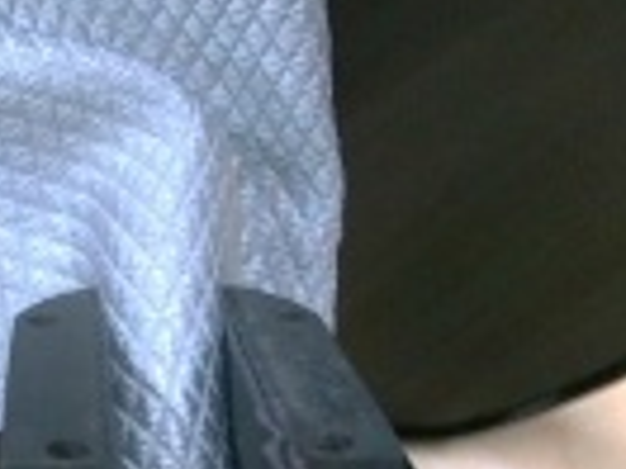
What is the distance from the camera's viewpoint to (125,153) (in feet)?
0.326

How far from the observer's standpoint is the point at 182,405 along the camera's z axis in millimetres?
90

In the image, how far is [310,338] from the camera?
0.092 m

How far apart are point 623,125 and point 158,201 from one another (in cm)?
6.9

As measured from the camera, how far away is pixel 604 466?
198 millimetres

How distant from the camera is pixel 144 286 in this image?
0.095m

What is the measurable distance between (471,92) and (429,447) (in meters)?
0.083

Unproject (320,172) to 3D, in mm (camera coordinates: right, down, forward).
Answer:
(0, -6, 113)

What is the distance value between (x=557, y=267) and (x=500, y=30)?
4.3cm

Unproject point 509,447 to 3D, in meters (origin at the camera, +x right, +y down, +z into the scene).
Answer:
(0.035, 0.039, 0.199)

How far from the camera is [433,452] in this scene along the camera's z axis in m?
0.197

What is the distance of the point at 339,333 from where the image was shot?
6.72 inches

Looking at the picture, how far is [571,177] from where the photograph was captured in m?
0.147

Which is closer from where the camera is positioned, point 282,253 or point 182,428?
point 182,428

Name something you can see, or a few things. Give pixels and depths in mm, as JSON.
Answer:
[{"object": "black tray", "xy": [604, 106], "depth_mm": 139}, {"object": "waffle-textured white cloth", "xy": [64, 82], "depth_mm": 97}]
